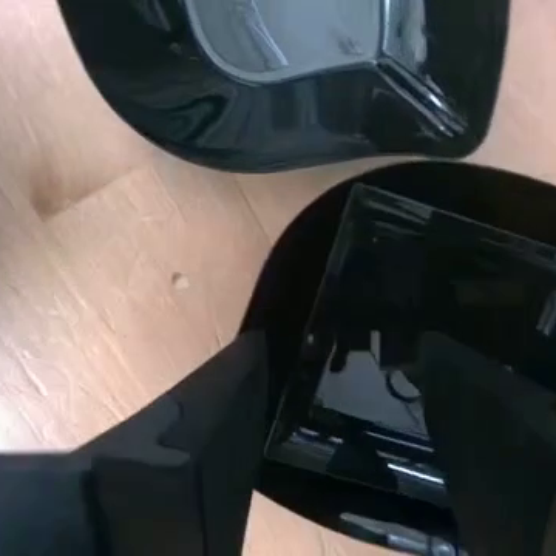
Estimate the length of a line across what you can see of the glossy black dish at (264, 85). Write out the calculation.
Real span ≈ 7.6 cm
Edges: (96, 85), (496, 85)
Span in pixels = 496 - 96 = 400 px
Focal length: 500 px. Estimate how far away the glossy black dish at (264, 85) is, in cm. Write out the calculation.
Distance = focal length × real span / span in pixels = 500 × 7.6 / 400 = 9.5 cm
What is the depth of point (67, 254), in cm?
12.6
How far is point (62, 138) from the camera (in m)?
0.12
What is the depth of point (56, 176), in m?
0.12
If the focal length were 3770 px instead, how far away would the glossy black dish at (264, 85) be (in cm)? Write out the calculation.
Distance = focal length × real span / span in pixels = 3770 × 7.6 / 400 = 71.6 cm
